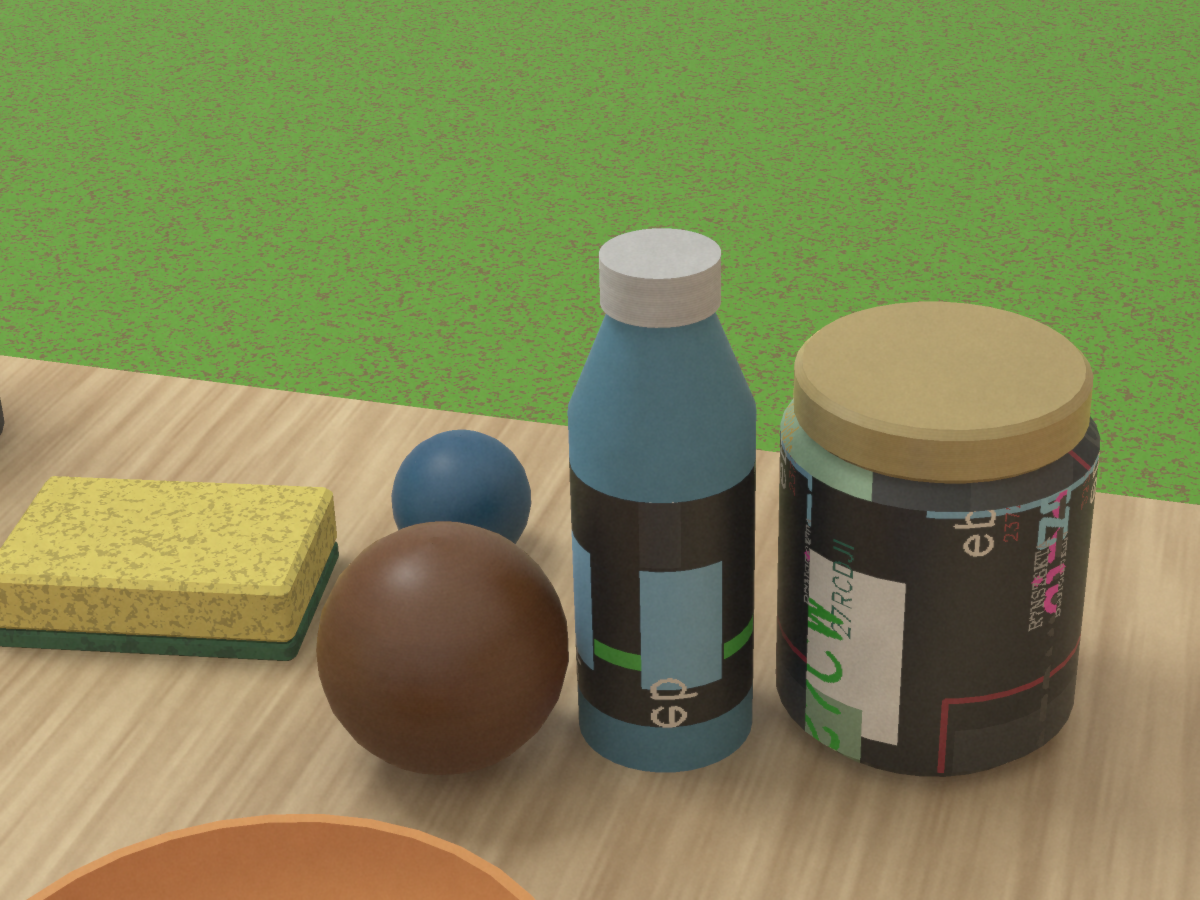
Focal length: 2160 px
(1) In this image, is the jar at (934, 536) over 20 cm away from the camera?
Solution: Yep
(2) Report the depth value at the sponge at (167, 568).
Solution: About 62.4 cm.
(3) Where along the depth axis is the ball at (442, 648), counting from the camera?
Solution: Maybe 53.9 cm.
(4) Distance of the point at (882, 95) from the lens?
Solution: 301.5 cm from the camera.
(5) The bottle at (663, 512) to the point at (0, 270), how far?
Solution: About 217.4 cm apart.
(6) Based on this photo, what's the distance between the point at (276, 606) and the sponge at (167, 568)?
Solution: About 3.5 cm, straight-line.
